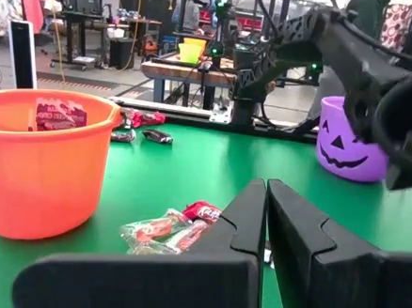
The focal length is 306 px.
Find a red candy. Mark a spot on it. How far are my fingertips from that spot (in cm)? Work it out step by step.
Where the fingertips would meet: at (269, 194), depth ~ 11.0 cm
Red candy: at (59, 113), depth ~ 38.5 cm
Ahead = object depth - fingertip depth = 38.5 - 11.0 = 27.5 cm
Right of the fingertips ~ -24.2 cm
Down from the fingertips ~ -5.4 cm
Distance = sqrt(ahead**2 + right**2 + down**2) = sqrt(27.5**2 + (-24.2)**2 + (-5.4)**2) = 37.0 cm
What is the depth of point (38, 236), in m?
0.312
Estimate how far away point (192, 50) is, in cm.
204.9
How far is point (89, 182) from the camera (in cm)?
32.6
